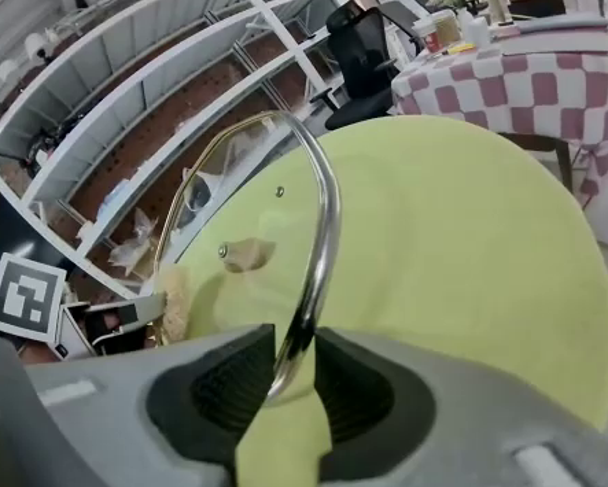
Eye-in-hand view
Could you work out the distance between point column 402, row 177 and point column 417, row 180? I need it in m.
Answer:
0.017 m
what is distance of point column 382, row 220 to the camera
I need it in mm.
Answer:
168 mm
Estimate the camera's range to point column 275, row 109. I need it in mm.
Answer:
1839 mm
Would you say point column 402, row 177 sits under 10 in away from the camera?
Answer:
Yes
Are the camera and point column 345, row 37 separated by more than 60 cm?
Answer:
Yes
